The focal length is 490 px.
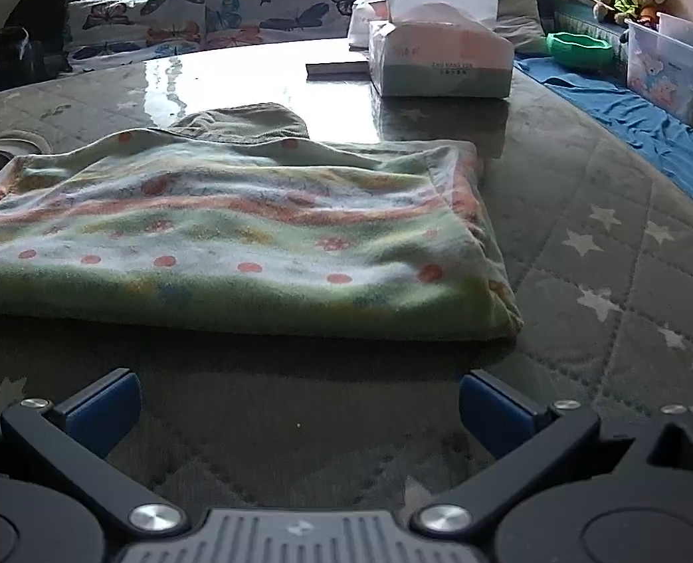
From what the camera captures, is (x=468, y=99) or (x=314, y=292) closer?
(x=314, y=292)

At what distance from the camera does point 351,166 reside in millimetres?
282

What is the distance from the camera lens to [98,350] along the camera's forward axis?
0.605 feet

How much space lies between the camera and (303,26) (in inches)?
66.92

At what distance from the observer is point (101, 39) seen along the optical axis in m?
1.572

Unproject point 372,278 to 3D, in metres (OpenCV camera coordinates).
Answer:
(0.010, -0.001, 0.186)

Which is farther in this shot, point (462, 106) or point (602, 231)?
point (462, 106)

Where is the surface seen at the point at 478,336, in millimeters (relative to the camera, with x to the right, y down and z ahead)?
(50, 21, 180)

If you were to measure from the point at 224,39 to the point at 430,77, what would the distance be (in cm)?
153.7

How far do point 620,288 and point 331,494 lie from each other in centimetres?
16.6

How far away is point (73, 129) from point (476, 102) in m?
0.361

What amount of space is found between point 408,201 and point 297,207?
0.172 feet

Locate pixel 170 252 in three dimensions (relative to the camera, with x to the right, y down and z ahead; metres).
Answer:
(-0.072, -0.012, 0.194)

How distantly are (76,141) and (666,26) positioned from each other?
166.6 centimetres

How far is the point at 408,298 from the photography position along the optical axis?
179 millimetres

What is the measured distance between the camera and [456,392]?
0.173 m

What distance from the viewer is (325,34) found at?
1.712 metres

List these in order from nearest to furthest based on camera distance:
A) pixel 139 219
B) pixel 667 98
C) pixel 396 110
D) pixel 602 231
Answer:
pixel 139 219 → pixel 602 231 → pixel 396 110 → pixel 667 98

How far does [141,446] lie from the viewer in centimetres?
15.2

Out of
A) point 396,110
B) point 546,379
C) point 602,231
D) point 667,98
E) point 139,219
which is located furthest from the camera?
point 667,98

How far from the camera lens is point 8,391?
16.4 centimetres

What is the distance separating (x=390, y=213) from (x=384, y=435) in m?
0.104

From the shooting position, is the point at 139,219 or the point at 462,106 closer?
the point at 139,219
